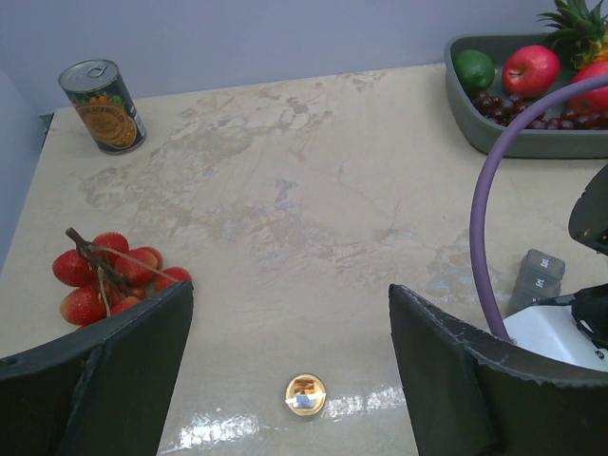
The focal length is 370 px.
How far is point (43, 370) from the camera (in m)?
0.066
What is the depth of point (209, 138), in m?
0.565
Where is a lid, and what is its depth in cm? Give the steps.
Position in the image: (85, 76)
Edge pixels: (59, 84), (116, 67)
Apparent size = √((116 − 59)² + (84 − 67)²) = 59 px
Actual size ≈ 7.3 cm
Distance from the camera = focal length × actual size / apparent size = 370 × 7.3 / 59 = 45.8 cm
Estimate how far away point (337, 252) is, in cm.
44.6
